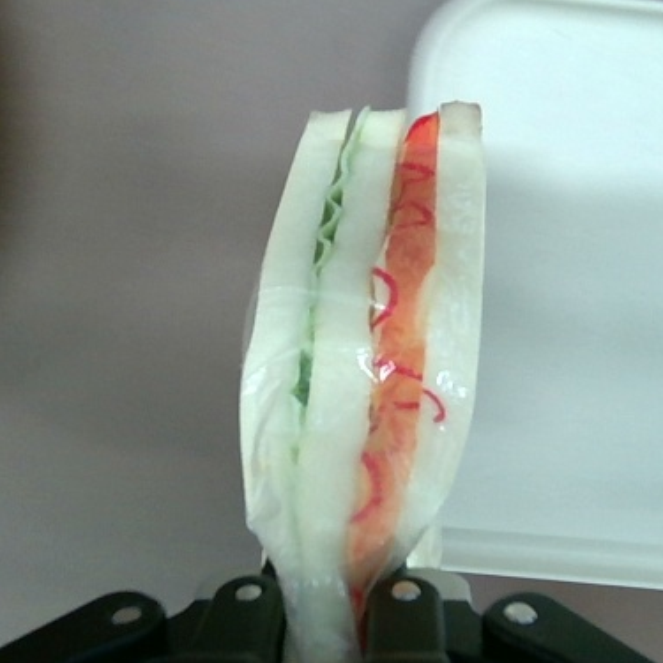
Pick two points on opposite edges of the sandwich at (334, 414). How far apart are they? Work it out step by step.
Real size ≈ 4.1 cm
Edge pixels: (241, 407), (468, 425)
Apparent size = √((468 − 241)² + (425 − 407)²) = 228 px
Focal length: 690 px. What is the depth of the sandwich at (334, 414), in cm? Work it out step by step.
Depth = focal length × real size / apparent size = 690 × 4.1 / 228 = 12.4 cm
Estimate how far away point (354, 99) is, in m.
0.274
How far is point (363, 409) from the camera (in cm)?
11.9
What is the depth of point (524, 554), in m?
0.349
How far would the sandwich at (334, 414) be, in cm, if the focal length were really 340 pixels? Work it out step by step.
Depth = focal length × real size / apparent size = 340 × 4.1 / 228 = 6.1 cm
